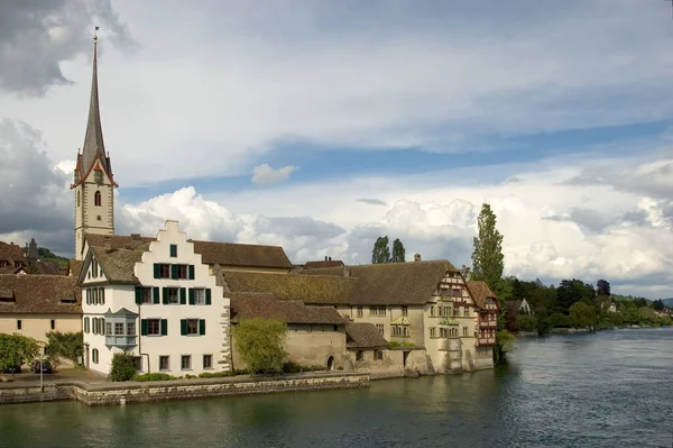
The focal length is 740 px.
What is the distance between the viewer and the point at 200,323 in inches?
1983

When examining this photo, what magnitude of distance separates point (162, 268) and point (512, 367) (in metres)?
34.9

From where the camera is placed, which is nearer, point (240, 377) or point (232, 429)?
point (232, 429)

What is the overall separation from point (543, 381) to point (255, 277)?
81.1 ft

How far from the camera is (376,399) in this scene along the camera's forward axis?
48.0 metres

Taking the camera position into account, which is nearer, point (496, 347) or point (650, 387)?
point (650, 387)

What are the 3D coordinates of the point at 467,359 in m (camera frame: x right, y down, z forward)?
(11.38, 11.82, 64.69)

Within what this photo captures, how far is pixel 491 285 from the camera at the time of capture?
77.9 meters

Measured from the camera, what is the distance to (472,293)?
6900 centimetres

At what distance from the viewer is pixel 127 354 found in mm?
46969

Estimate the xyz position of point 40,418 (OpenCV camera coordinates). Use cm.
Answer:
(-1573, 1032, 3953)

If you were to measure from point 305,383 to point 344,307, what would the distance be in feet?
54.4

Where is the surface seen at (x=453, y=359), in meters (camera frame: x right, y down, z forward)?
(9.83, 11.38, 62.28)

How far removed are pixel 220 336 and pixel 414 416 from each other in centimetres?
1585

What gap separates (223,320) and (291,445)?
718 inches

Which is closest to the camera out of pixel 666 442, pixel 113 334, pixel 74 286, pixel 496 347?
pixel 666 442

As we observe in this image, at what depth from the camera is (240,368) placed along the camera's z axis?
51.7 metres

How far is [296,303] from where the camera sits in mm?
57250

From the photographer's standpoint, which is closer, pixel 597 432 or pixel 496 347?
pixel 597 432

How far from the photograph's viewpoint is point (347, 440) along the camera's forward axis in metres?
35.7

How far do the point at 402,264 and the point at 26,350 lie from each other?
111ft

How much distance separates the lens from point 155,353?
4806cm

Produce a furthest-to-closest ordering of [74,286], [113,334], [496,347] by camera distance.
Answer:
[496,347]
[74,286]
[113,334]
